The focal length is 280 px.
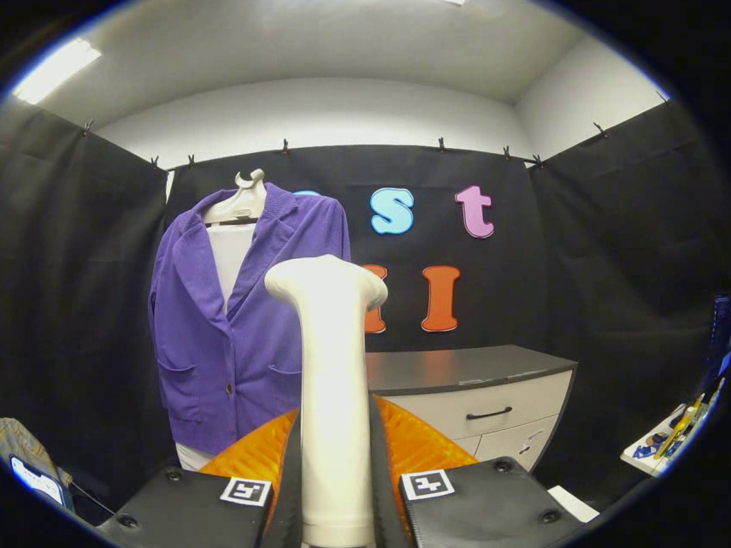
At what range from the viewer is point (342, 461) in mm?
85

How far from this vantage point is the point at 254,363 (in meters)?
0.425

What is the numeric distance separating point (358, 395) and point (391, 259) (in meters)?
1.004

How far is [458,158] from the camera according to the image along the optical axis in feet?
3.910

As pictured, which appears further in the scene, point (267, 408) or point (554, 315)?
point (554, 315)

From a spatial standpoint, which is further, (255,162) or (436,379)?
(255,162)

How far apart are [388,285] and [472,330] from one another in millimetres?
421

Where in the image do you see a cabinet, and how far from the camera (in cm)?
(477, 397), 48.2 cm

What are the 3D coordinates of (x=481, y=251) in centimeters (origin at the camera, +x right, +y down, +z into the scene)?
(49.7, -11.4, 112.3)

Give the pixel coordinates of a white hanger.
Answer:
(242, 200)

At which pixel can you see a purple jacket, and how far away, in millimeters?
[233,316], 444 millimeters

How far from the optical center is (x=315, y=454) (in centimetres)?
8.8

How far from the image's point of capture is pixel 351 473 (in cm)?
8.0

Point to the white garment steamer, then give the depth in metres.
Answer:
(331,385), 0.121 metres

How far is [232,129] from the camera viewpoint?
156.2 centimetres

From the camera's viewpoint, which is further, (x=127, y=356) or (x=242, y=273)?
(x=127, y=356)

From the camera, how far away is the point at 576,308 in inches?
38.91

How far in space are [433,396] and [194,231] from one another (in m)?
0.596

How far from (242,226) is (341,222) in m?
0.196

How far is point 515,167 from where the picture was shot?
46.74 inches

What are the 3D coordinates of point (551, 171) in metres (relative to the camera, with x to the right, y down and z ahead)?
(0.973, -0.622, 1.115)
